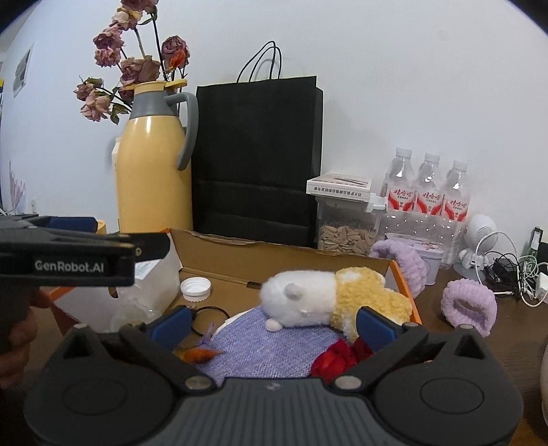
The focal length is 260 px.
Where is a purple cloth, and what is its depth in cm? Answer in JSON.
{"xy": [270, 343], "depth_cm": 21.1}
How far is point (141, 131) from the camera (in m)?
0.336
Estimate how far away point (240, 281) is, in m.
0.371
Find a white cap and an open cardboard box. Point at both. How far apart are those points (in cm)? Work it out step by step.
White cap: pixel (195, 287), depth ≈ 32.2 cm
Open cardboard box: pixel (239, 254), depth ≈ 35.6 cm
Gap in the image plane ≈ 7.1 cm
Depth gap = 35.6 - 32.2 = 3.4 cm
Distance = √(gap in the image plane² + depth gap²) = √(7.1² + 3.4²) = 7.9 cm
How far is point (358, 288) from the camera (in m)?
0.209
